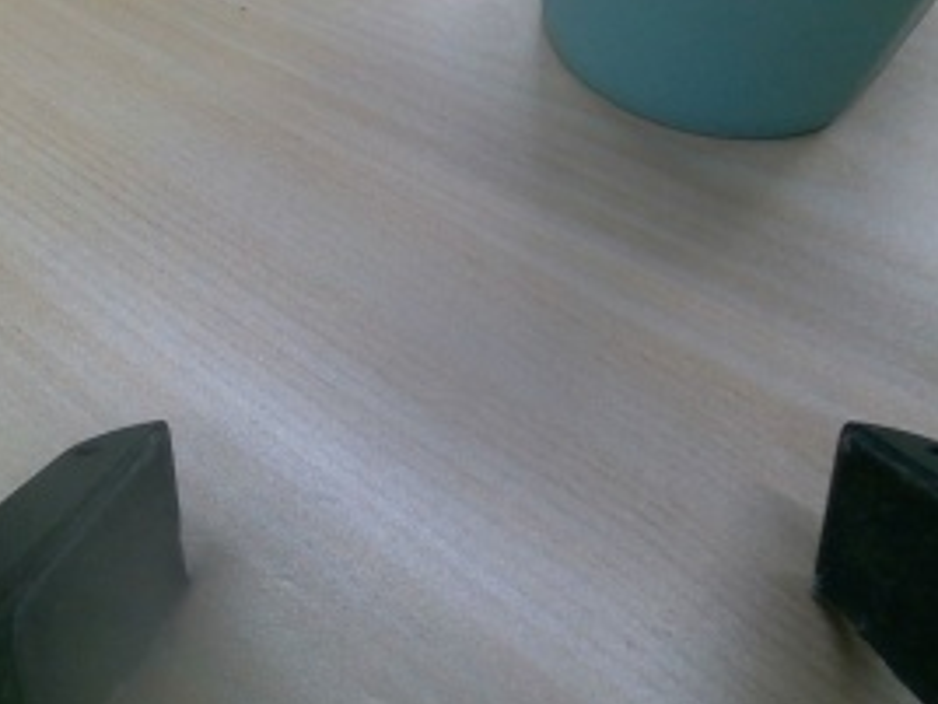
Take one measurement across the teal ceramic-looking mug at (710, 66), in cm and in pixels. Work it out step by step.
Real size ≈ 5.2 cm
Endpoints: (572, 66), (880, 66)
Size in pixels = 880 - 572 = 308 px
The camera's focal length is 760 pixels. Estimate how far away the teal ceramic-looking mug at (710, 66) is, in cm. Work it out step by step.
Depth = focal length * real size / size in pixels = 760 * 5.2 / 308 = 12.8 cm
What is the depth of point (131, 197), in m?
0.13
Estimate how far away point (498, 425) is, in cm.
11.2
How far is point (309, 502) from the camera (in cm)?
10.6
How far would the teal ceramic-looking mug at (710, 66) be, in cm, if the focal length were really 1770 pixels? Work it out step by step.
Depth = focal length * real size / size in pixels = 1770 * 5.2 / 308 = 29.9 cm
